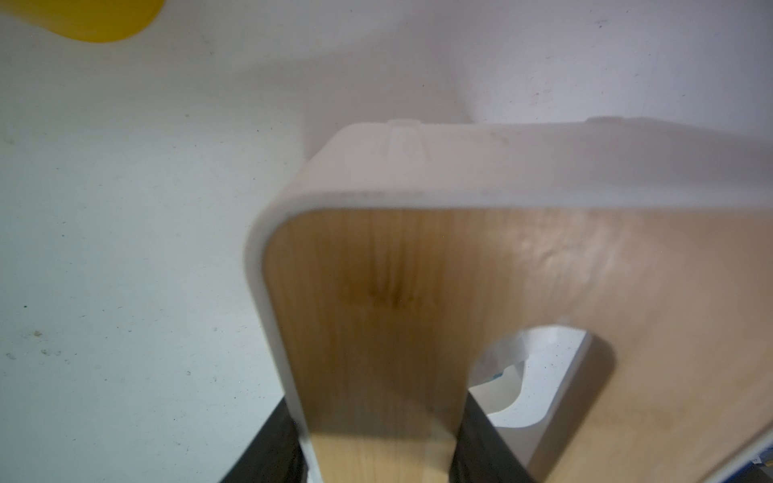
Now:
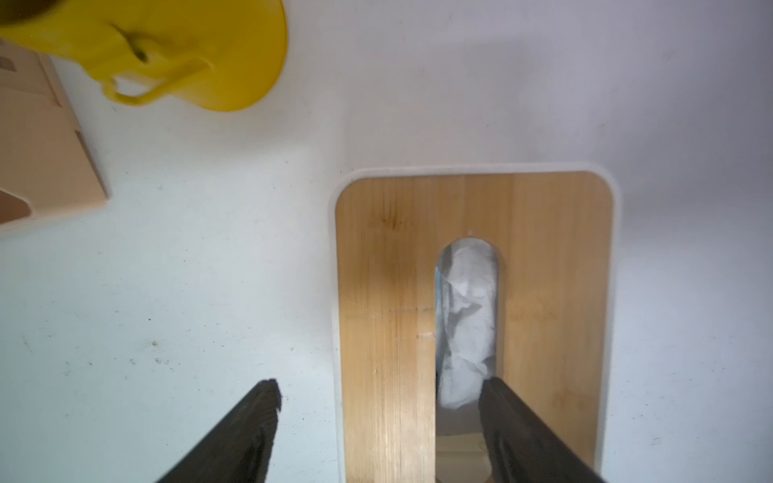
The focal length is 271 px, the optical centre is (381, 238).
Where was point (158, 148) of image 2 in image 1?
[0, 86]
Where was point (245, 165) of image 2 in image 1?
[133, 117]
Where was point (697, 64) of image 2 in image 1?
[623, 38]
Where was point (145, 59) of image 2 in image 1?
moved
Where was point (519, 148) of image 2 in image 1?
[455, 114]
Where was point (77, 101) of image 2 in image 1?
out of view
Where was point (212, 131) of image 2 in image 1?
[80, 69]
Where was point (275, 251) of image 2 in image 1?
[185, 223]
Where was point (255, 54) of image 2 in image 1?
out of view
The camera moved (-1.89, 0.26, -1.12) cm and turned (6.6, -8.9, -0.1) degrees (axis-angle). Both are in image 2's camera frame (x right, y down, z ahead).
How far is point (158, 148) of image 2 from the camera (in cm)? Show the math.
Match in image 1: (0, 86)
Lens distortion: small, but non-square pixels can throw off triangulation
Estimated depth ≈ 18.8 cm
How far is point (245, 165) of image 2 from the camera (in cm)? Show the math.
Match in image 1: (133, 117)
Lens distortion: small
Corrected for the turn = (133, 117) rotated by (-6.6, 8.9, 0.1) degrees = (209, 164)
Shift in x = 209 - 245 = -36 px
Pixels from centre = 209 - 381 = -172 px
Depth = (focal length · move right - pixels from centre · move ahead) / shift = (271 · (-1.89) - (-172) · (-1.12)) / (-36) = (-512.19 - 192.64) / (-36) = -704.83 / (-36) = 19.6 cm
